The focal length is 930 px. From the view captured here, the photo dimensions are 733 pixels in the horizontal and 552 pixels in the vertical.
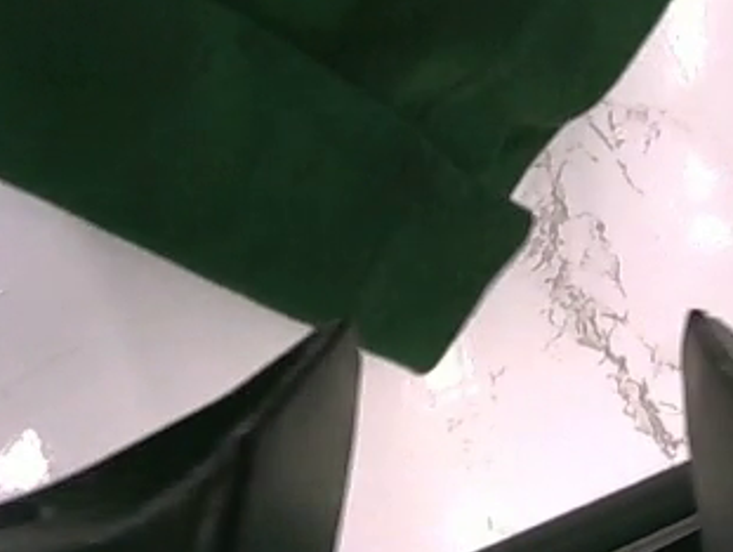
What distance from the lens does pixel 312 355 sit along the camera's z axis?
131 millimetres

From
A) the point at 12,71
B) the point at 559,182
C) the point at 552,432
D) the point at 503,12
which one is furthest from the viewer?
the point at 552,432

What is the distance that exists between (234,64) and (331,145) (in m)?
0.023

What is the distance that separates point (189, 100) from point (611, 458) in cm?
14.2

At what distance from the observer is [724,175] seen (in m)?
0.224

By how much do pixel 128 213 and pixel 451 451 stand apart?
95 millimetres

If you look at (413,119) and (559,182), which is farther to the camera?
(559,182)

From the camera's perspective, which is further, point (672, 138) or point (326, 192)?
point (672, 138)

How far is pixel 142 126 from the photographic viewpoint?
0.573 ft

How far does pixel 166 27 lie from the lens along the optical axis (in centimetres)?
17.2

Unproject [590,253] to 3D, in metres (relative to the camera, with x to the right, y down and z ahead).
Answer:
(0.054, -0.005, 0.220)

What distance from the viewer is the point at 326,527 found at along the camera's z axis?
0.127m

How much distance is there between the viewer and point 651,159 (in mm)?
217

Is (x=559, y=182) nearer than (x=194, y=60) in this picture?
No

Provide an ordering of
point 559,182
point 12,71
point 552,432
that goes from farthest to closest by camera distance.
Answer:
point 552,432
point 559,182
point 12,71

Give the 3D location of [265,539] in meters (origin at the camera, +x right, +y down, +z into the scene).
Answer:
(-0.010, 0.027, 0.099)

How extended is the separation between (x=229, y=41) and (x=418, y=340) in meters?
0.071

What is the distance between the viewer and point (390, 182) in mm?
186

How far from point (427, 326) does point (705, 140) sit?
87 mm

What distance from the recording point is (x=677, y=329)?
0.234 m

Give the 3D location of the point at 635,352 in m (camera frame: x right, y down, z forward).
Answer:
(0.069, 0.020, 0.232)

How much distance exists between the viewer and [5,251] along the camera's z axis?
0.603 ft

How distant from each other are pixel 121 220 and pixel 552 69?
91mm
